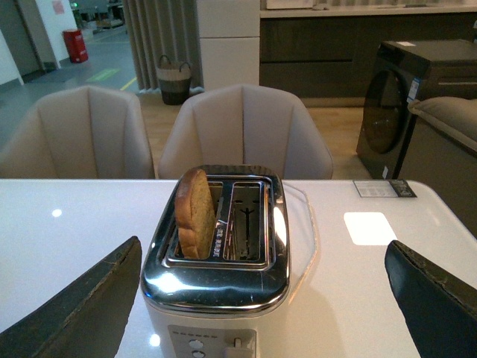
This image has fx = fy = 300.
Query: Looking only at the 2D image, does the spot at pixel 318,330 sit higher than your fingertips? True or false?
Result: false
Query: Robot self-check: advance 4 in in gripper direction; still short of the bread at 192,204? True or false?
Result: true
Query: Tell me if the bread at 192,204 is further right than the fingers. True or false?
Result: false
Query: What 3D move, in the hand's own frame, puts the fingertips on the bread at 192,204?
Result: left by 2.3 in, down by 4.6 in and forward by 7.7 in
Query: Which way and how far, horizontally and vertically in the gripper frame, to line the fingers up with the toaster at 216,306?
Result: left by 1.1 in and down by 6.1 in
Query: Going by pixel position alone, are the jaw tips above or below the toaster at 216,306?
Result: above
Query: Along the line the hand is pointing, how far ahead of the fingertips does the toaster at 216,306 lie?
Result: approximately 3.7 in
